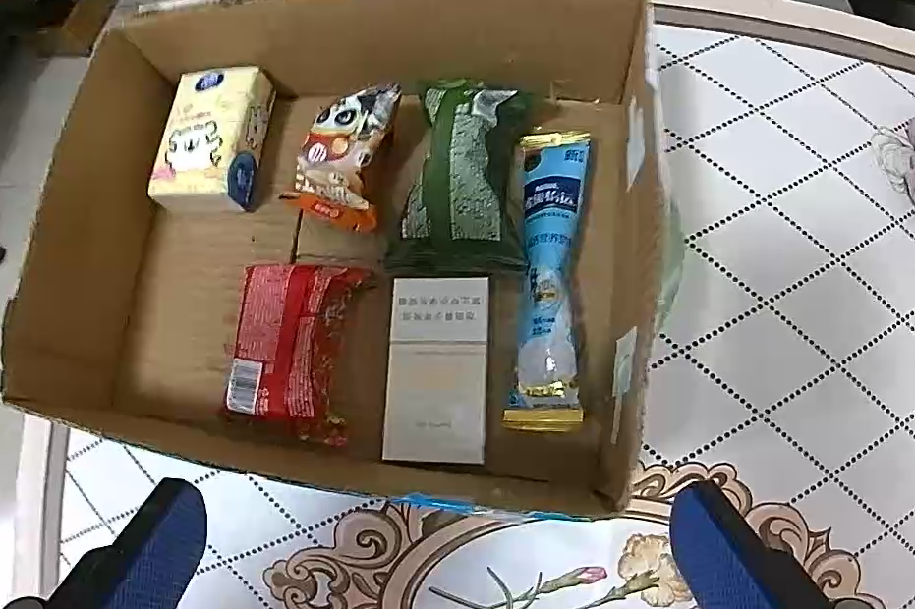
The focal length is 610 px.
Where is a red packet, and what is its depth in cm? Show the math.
Position in the image: (294, 351)
Opposite edges: (283, 423), (305, 264)
Apparent size = sqrt((305 - 283)**2 + (423 - 264)**2) = 161 px
True size ~ 9.5 cm
Depth = focal length * true size / apparent size = 610 * 9.5 / 161 = 36.0 cm
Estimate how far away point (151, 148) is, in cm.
40.3
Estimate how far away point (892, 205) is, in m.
0.33
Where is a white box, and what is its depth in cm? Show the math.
Position in the image: (438, 370)
Opposite edges: (387, 367), (488, 371)
Apparent size = sqrt((488 - 387)**2 + (371 - 367)**2) = 101 px
True size ~ 5.7 cm
Depth = focal length * true size / apparent size = 610 * 5.7 / 101 = 34.4 cm
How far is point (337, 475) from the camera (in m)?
0.27
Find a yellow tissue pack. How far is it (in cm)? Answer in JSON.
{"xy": [210, 139], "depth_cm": 36.2}
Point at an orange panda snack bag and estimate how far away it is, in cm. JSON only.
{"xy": [343, 157], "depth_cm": 34.8}
